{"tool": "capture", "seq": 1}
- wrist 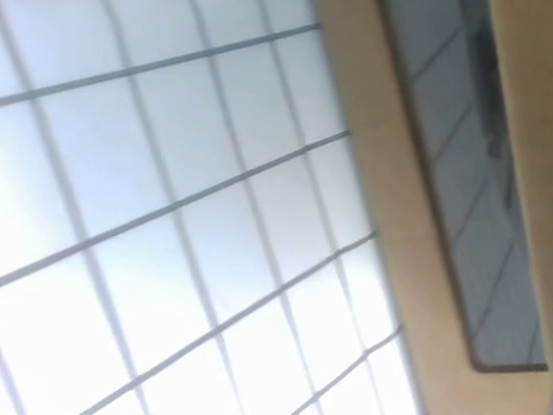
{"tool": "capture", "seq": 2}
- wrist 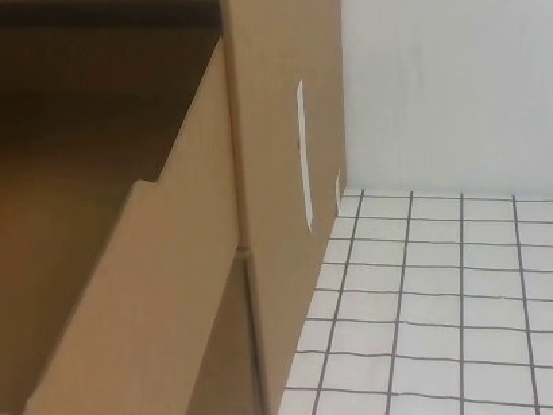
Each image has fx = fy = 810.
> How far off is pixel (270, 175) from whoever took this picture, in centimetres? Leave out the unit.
47.9
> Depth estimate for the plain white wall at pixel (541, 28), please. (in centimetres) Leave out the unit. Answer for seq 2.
68.3
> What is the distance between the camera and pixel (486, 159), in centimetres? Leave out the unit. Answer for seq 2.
75.7
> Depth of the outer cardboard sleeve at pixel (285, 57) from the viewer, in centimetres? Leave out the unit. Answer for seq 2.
50.2
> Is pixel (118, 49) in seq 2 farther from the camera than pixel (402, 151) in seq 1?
yes
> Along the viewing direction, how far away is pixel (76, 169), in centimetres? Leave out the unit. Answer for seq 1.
26.5
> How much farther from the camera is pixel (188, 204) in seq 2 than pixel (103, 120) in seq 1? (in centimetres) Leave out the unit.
7.9
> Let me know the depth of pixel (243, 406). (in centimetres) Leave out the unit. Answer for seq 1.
30.7
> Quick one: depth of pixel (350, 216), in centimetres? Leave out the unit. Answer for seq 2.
75.9
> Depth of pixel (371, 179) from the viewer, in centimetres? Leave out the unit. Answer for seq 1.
36.5
